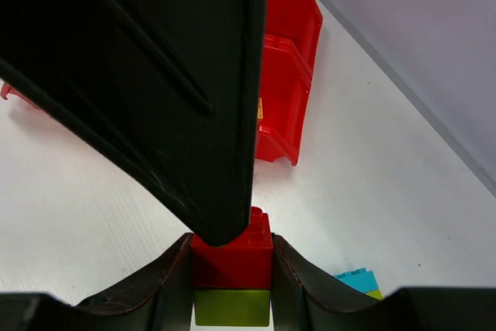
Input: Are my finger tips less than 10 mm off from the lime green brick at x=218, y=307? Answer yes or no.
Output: No.
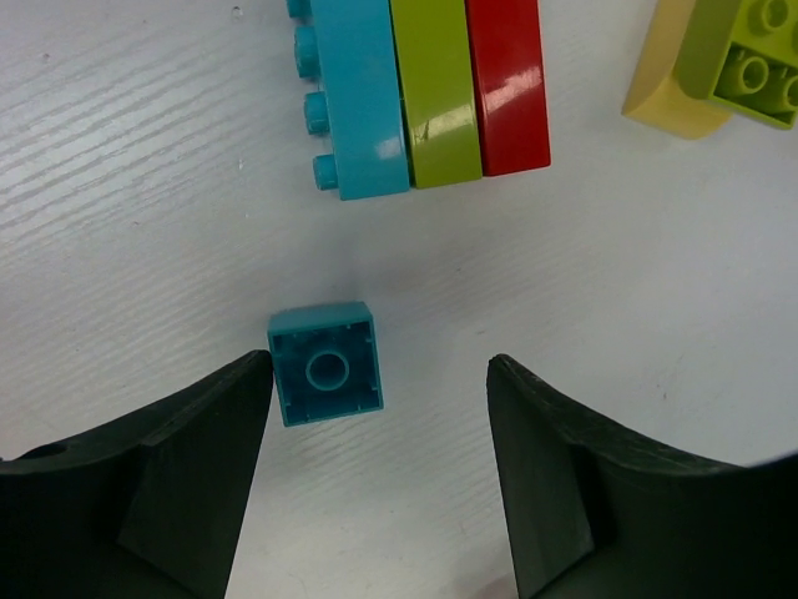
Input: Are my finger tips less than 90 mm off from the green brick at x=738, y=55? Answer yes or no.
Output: No.
